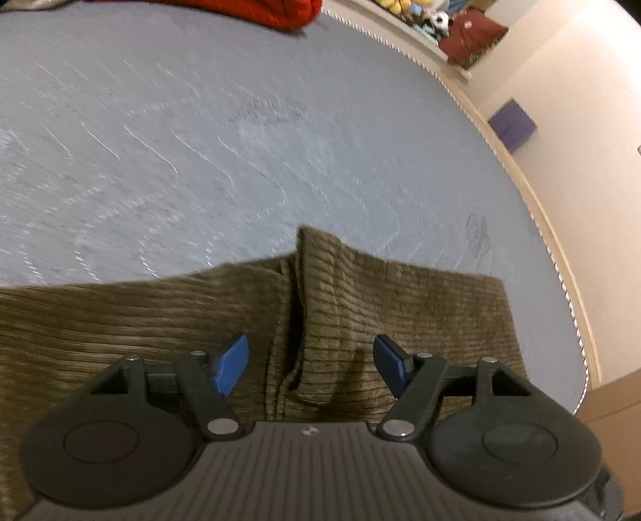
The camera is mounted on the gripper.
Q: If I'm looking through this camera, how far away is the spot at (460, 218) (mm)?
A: approx. 486 millimeters
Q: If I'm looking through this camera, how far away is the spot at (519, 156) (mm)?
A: approx. 1136 millimeters
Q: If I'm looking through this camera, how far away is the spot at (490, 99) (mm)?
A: approx. 1201 millimeters
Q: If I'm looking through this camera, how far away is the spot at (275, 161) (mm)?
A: approx. 324 millimeters
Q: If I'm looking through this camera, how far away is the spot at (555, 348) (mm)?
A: approx. 492 millimeters
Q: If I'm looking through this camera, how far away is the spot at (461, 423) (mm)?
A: approx. 57 millimeters
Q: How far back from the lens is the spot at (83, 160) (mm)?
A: approx. 212 millimeters
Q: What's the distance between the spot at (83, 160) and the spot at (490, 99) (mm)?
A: approx. 1735 millimeters
